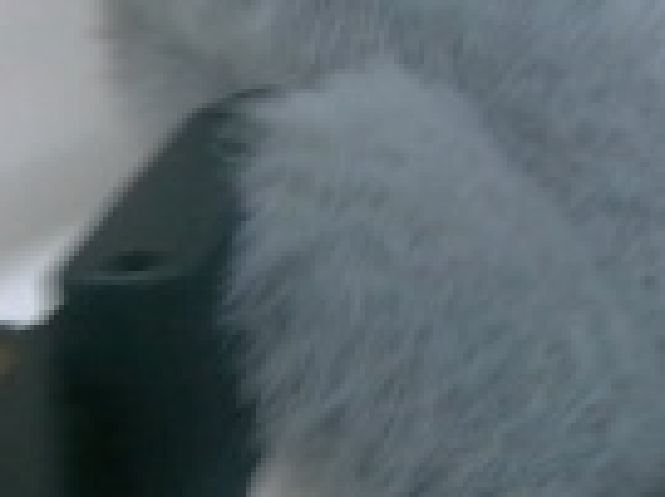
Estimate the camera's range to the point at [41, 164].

Roughly 179 mm from the viewpoint.

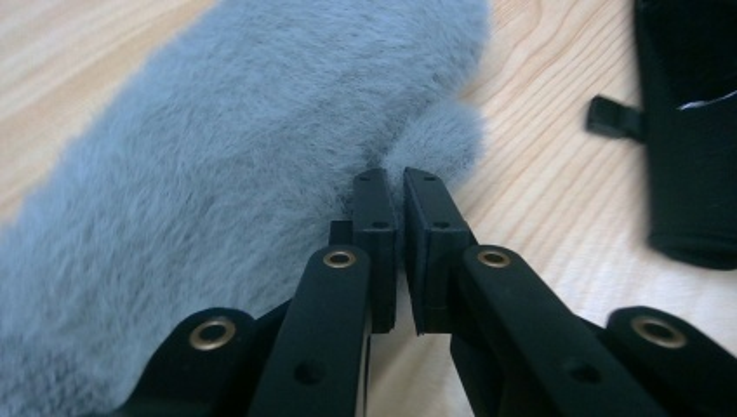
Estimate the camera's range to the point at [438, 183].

Roughly 101 mm from the viewpoint.

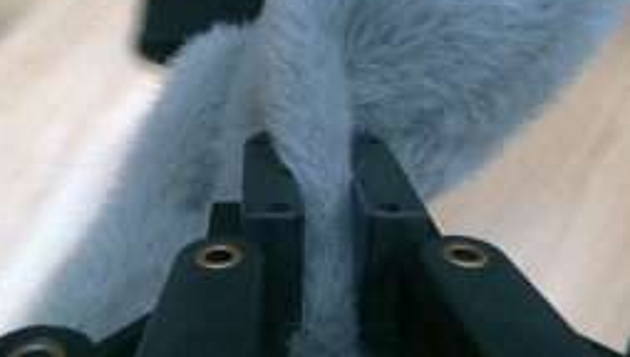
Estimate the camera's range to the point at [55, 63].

Roughly 178 mm from the viewpoint.

